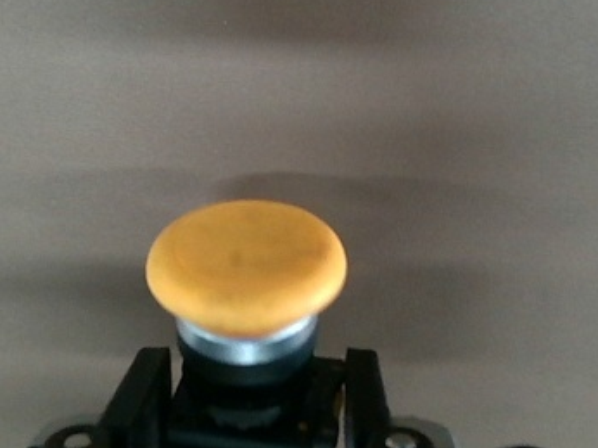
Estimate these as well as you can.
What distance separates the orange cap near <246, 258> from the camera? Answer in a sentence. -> It's about 12.8cm away.
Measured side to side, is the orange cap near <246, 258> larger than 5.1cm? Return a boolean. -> false
